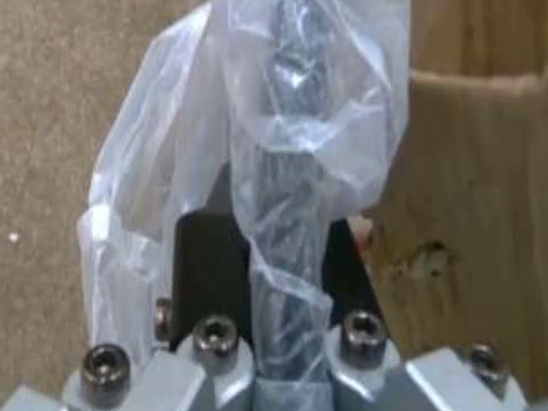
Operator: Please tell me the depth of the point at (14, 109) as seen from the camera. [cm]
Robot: About 37.3 centimeters
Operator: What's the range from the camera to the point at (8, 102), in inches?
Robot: About 14.7 inches
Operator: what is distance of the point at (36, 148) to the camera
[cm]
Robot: About 36.9 centimeters
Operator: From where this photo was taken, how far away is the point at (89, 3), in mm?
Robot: About 415 millimeters
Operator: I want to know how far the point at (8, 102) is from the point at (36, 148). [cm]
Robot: About 3.5 centimeters
